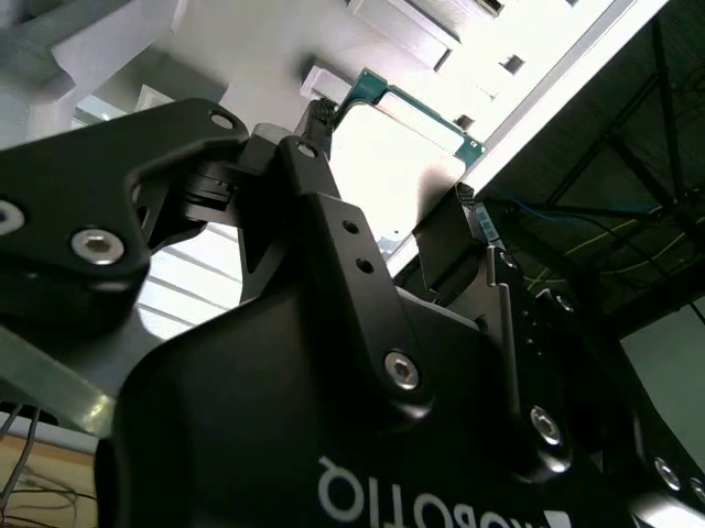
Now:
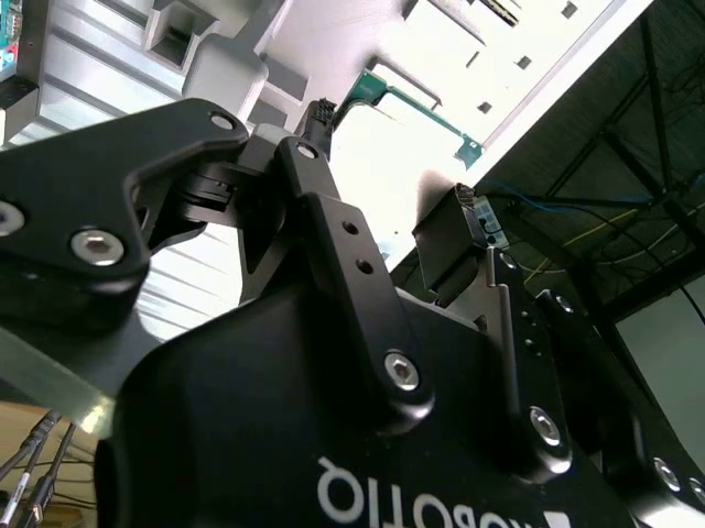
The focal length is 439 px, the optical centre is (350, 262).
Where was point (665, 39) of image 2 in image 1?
[677, 36]
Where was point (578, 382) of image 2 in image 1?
on the gripper
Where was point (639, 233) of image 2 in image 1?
[644, 242]
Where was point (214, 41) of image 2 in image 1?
out of view
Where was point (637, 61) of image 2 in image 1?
[645, 59]
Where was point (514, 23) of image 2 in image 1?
[496, 12]
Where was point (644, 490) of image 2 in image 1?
on the gripper
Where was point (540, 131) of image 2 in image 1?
[540, 135]
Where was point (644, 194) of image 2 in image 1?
[651, 202]
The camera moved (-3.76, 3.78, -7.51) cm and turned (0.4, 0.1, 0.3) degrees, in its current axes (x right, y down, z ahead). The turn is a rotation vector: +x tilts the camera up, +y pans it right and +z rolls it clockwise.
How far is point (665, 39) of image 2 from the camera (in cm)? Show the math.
Same point in image 1: (677, 36)
Lens distortion: small
Corrected for the turn = (677, 36) rotated by (-0.4, -0.1, -0.3) degrees = (673, 38)
Shift in x = 673 - 665 = 8 px, too small to triangulate
Depth ~ 103.5 cm
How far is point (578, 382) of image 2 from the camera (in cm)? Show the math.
Same point in image 1: it moves with the camera, so can't triangulate
Depth ~ 10.8 cm
